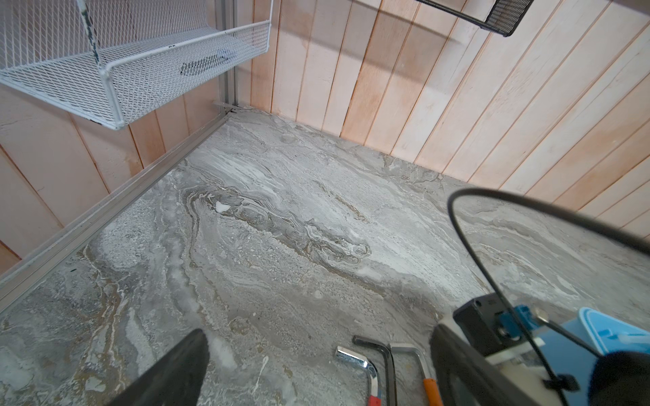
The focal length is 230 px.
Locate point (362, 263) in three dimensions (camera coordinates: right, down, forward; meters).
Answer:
(0.062, 0.072, 0.326)

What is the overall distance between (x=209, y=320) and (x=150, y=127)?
13.38 inches

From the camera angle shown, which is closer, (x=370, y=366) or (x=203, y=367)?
(x=203, y=367)

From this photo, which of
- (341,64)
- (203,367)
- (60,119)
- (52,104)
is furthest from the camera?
(341,64)

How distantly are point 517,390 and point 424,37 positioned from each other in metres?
0.545

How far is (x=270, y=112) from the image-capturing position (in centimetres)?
59.2

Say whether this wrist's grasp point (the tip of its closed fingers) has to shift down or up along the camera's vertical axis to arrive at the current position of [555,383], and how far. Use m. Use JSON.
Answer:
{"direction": "down", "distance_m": 0.042}

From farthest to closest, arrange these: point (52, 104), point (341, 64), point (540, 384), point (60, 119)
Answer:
1. point (341, 64)
2. point (60, 119)
3. point (52, 104)
4. point (540, 384)

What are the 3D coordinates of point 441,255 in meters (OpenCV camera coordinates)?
(0.202, 0.071, 0.374)

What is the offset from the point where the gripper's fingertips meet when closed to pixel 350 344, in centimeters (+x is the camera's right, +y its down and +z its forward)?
(3.6, 8.8, 15.8)

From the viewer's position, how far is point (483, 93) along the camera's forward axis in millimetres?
474

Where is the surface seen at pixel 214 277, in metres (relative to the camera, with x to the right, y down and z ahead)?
(-0.121, 0.074, 0.266)

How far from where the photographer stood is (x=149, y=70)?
0.209m

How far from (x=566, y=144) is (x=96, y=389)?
0.827 meters

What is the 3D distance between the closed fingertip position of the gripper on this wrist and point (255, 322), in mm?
176

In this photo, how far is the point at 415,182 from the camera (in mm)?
501

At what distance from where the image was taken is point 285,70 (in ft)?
1.732

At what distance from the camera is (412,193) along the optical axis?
472mm

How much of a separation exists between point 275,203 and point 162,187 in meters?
0.163

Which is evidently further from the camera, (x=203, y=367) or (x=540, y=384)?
(x=540, y=384)

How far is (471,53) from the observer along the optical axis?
44.2 cm

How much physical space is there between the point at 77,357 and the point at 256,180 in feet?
0.894

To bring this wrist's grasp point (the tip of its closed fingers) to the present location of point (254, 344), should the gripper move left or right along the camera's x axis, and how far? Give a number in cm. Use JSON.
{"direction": "left", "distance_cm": 6.4}

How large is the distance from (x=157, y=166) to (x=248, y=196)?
0.200 meters

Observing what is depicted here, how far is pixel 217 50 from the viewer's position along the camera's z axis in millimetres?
325

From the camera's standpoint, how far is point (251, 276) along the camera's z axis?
0.276 metres

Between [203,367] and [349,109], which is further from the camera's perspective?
[349,109]
